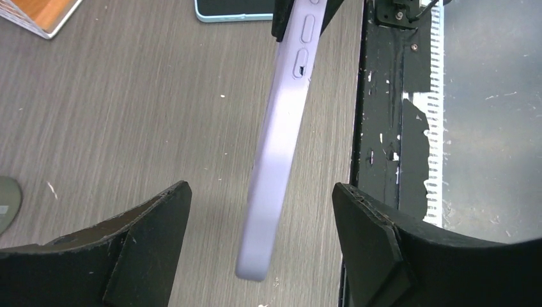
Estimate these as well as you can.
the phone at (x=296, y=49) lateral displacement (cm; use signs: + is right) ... 1.3
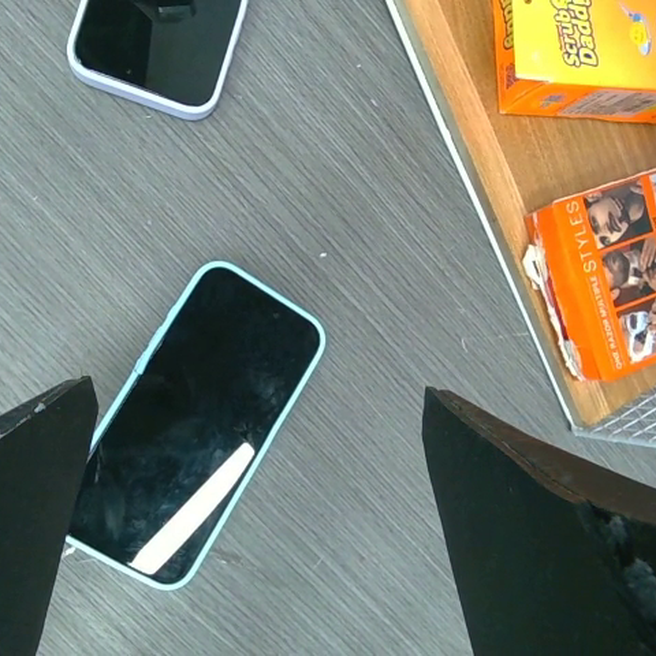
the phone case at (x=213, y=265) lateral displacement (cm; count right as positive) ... -2.3
